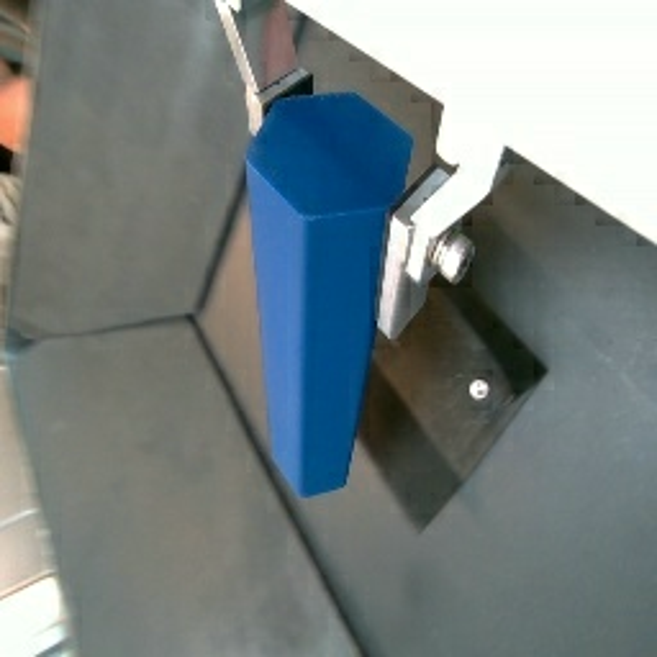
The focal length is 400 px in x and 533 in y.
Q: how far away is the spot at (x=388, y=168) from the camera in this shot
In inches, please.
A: Roughly 5in.
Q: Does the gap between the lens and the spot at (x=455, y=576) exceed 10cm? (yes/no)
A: yes
